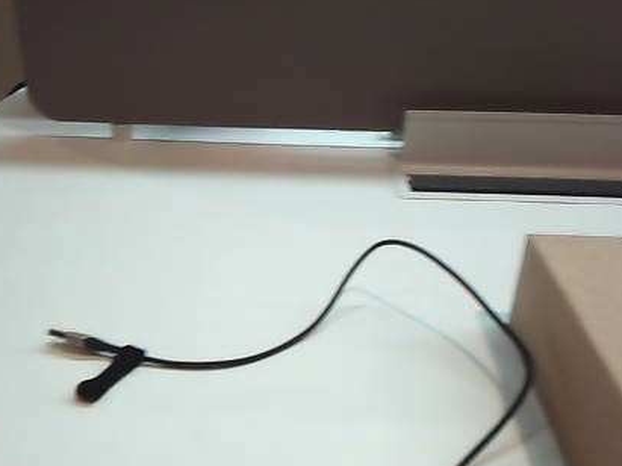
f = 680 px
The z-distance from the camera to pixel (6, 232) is 55.1 centimeters.
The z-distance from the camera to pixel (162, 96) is 76.7 centimeters.
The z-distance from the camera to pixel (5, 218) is 57.6 centimeters.
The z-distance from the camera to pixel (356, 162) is 74.8 centimeters.
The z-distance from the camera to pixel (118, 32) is 73.6 centimeters.
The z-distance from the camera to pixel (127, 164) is 71.6 centimeters.
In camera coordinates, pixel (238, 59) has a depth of 74.4 centimeters.
